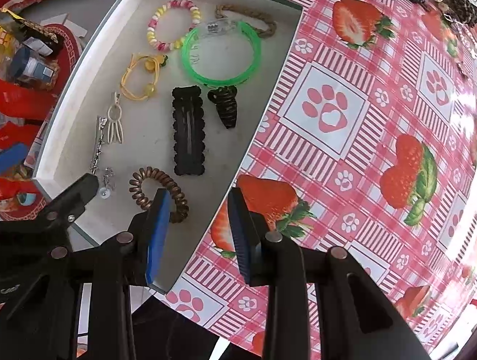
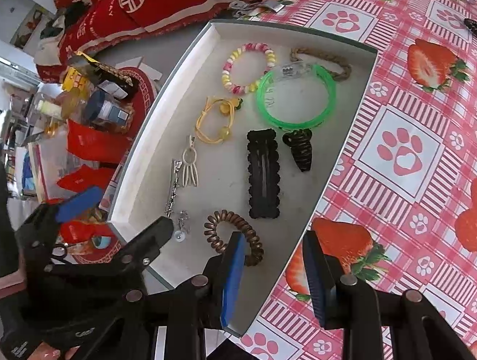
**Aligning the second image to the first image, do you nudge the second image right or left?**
left

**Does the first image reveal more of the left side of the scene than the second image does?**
no

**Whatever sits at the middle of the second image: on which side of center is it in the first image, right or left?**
left

